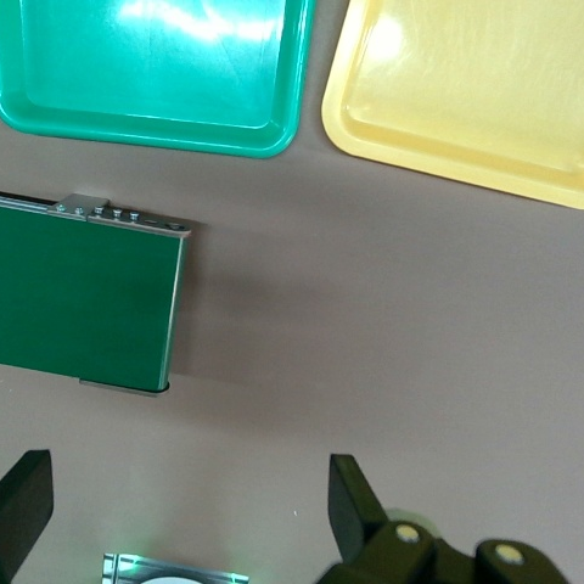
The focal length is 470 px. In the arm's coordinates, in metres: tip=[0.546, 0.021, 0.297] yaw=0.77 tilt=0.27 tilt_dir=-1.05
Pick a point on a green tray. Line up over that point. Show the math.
Green tray: at (202, 76)
Going straight down, the gripper lands at: (232, 239)
Gap right in the image ≈ -0.023 m
Gap up in the image ≈ 0.141 m
Image right, in the arm's axes = (cos(yaw), sin(yaw)) = (cos(0.77), sin(0.77)) = (0.718, 0.696)
Image up, in the arm's axes = (-sin(yaw), cos(yaw)) = (-0.696, 0.718)
Move = gap right × image right + gap up × image up = -0.023 × (0.718, 0.696) + 0.141 × (-0.696, 0.718) = (-0.115, 0.085) m
Target = tip + move = (0.546, 0.021) + (-0.115, 0.085) = (0.431, 0.106) m
Distance to move = √((-0.115)² + 0.085²) = 0.143 m
Lined up before the move (within 0.02 m)? 0.143 ≥ 0.02, so no
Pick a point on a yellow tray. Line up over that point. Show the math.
Yellow tray: at (478, 91)
Going straight down, the gripper lands at: (232, 239)
Gap right in the image ≈ 0.200 m
Gap up in the image ≈ 0.128 m
Image right, in the arm's axes = (cos(yaw), sin(yaw)) = (cos(0.77), sin(0.77)) = (0.718, 0.696)
Image up, in the arm's axes = (-sin(yaw), cos(yaw)) = (-0.696, 0.718)
Move = gap right × image right + gap up × image up = 0.200 × (0.718, 0.696) + 0.128 × (-0.696, 0.718) = (0.055, 0.231) m
Target = tip + move = (0.546, 0.021) + (0.055, 0.231) = (0.601, 0.252) m
Distance to move = √(0.055² + 0.231²) = 0.237 m
Lined up before the move (within 0.02 m)? 0.237 ≥ 0.02, so no
